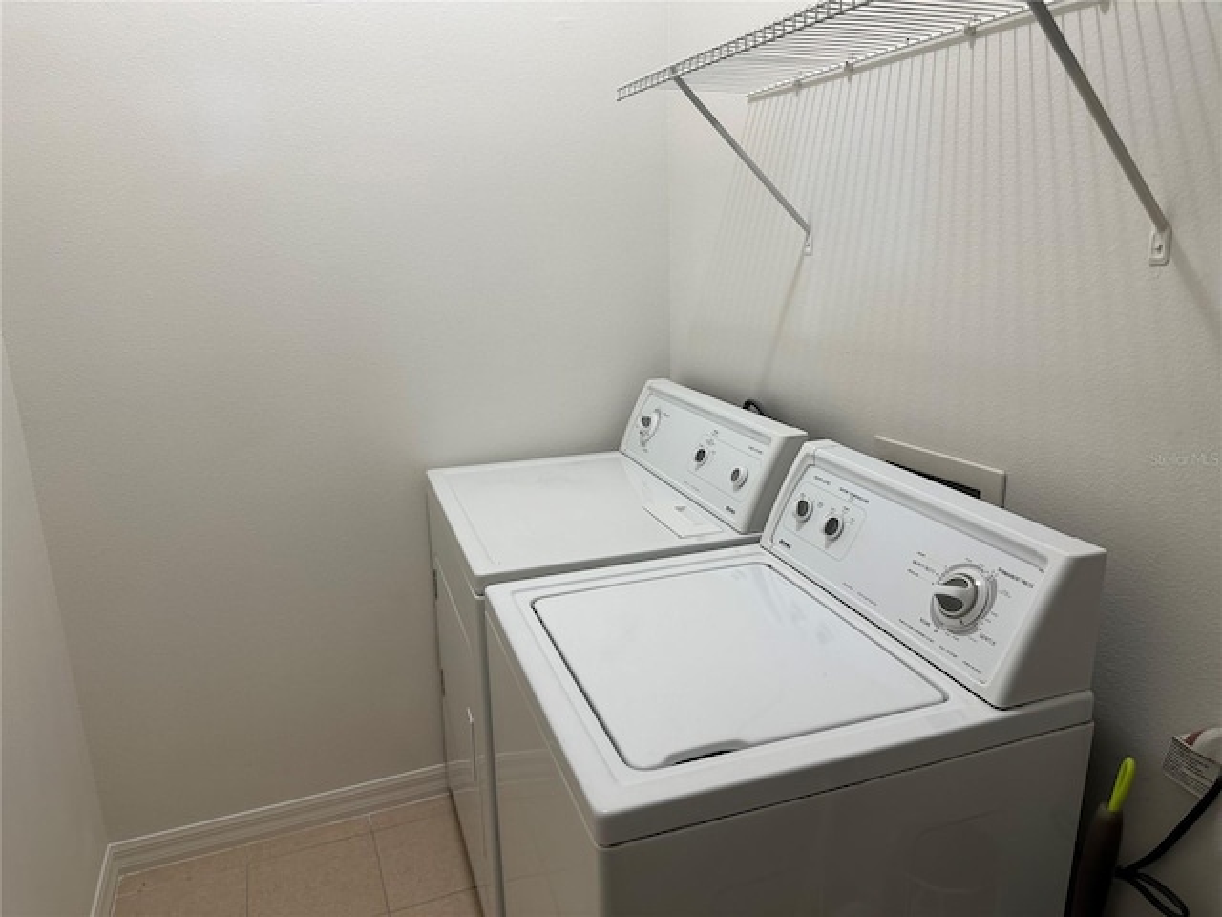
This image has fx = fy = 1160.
> Please compute the straight-line distance between the spot at pixel (134, 85) and the shelf support bracket near (747, 161). Measure in m.
I get 0.99 meters.
> Please compute the straight-line distance between the spot at pixel (134, 46) and the white washer lid near (722, 663). Measure in m.
I get 1.36 meters.
> Please compute the straight-line distance between the spot at pixel (1131, 652) and the spot at pixel (8, 277). Measure in m.
I get 1.74 meters.
> If you measured from the camera, would the white washer lid near (722, 663) or the shelf support bracket near (747, 161) be closer?
The white washer lid is nearer.
> what depth is the spot at pixel (134, 46) at
Measure in m.
Looks like 1.86 meters.
> distance camera the spot at pixel (1131, 652)
Measure in m.
Roughly 1.33 meters from the viewpoint.
